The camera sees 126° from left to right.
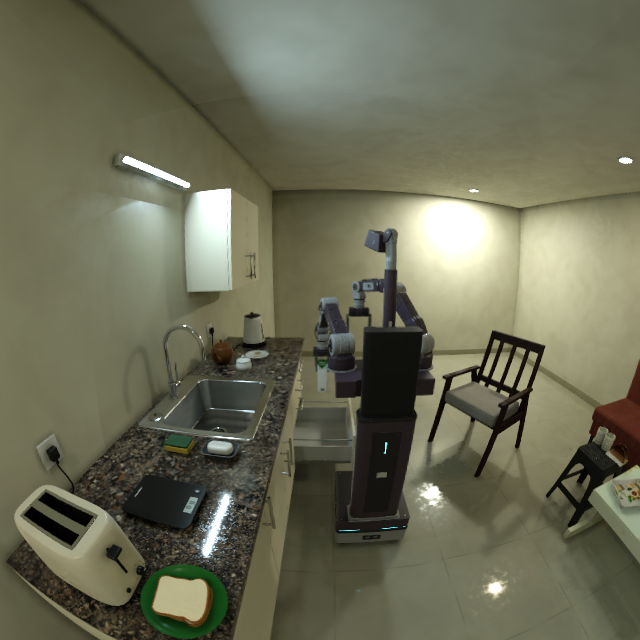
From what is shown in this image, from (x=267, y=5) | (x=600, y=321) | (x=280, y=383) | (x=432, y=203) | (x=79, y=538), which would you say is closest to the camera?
(x=79, y=538)

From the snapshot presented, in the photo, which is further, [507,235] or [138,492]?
[507,235]

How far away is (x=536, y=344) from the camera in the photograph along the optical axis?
6.060ft

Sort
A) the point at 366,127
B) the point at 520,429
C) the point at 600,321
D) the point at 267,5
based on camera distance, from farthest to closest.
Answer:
1. the point at 600,321
2. the point at 520,429
3. the point at 366,127
4. the point at 267,5

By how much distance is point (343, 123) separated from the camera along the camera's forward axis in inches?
67.12

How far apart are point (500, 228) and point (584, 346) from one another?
228.4cm

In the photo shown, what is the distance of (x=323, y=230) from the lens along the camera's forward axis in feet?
13.160

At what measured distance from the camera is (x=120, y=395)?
2.999 ft

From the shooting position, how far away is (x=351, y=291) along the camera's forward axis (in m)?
4.200

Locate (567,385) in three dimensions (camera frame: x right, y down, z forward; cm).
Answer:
(330.4, 87.4, 281.3)

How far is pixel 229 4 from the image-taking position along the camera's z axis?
0.540m

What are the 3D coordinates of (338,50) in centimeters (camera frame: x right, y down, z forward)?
(8.1, -118.5, 88.4)

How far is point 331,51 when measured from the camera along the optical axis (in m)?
0.893

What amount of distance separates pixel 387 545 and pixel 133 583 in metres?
1.432

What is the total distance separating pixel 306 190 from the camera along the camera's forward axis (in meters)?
3.883

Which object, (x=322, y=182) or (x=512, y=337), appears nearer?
(x=512, y=337)

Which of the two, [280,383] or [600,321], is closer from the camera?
[280,383]

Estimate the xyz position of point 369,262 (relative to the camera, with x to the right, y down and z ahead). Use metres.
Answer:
(0.715, -0.831, 4.098)

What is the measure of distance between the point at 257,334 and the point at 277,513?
3.930ft

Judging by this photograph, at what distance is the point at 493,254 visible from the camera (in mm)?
3996

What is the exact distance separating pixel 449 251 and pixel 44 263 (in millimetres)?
4511

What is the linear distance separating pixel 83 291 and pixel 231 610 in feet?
3.203

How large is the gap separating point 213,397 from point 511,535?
6.527 feet
